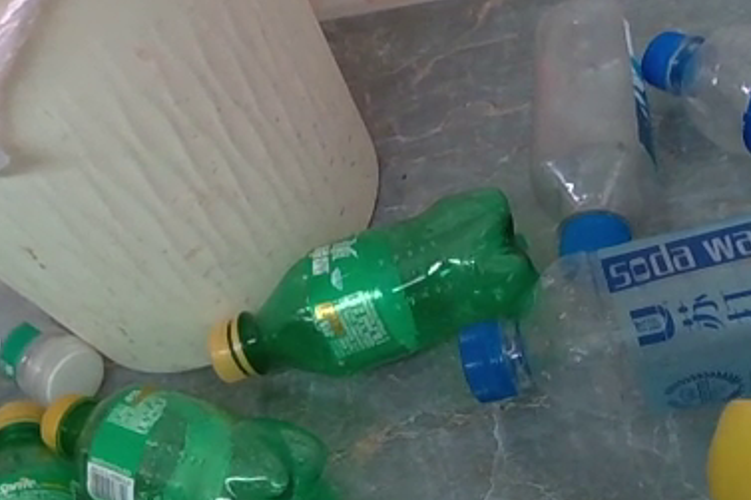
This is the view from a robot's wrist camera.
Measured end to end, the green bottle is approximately 15.7 cm.
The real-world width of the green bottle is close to 5.8 cm.
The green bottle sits 34.7 cm from the camera.
